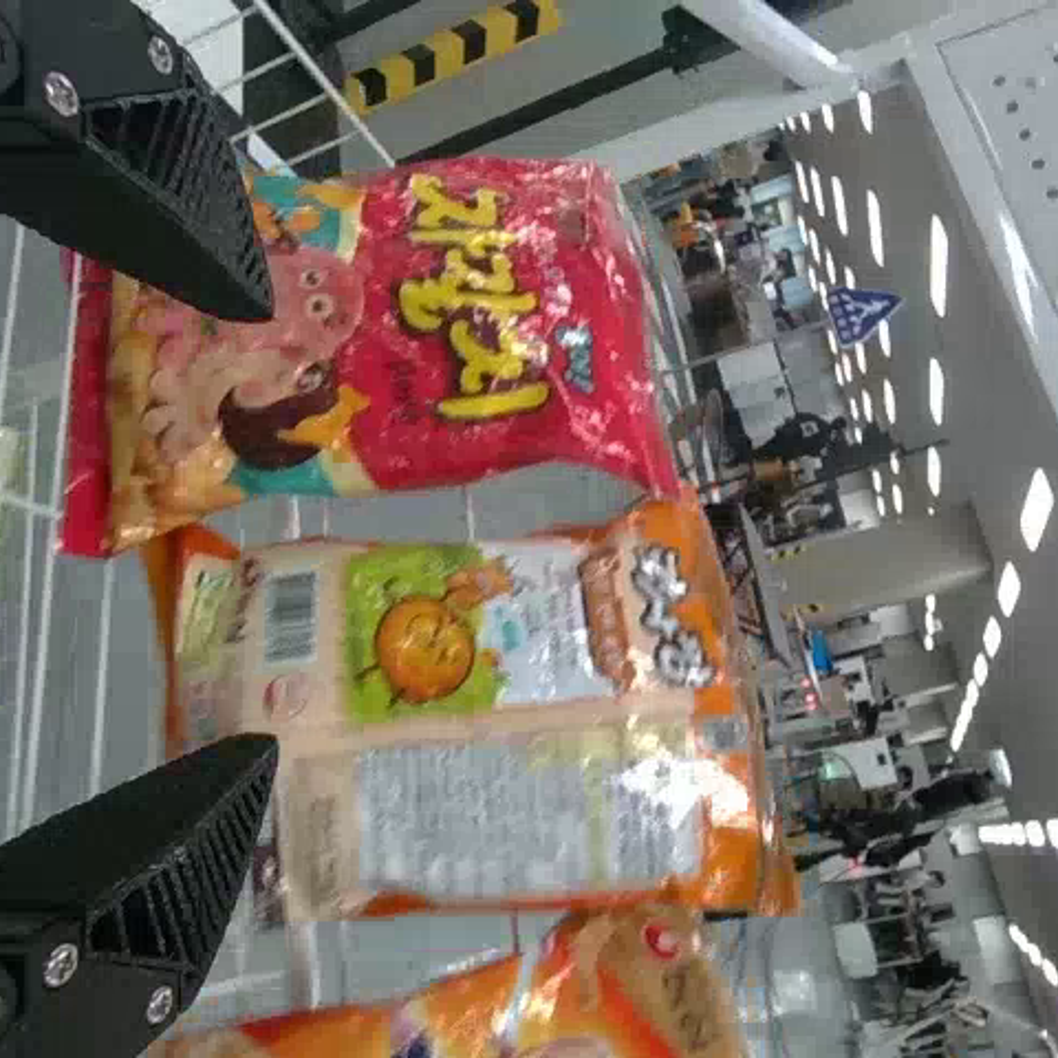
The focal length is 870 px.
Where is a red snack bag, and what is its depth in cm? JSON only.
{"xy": [452, 340], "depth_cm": 33.0}
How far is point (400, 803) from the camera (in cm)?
27.5
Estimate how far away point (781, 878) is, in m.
0.305
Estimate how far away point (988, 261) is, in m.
0.357
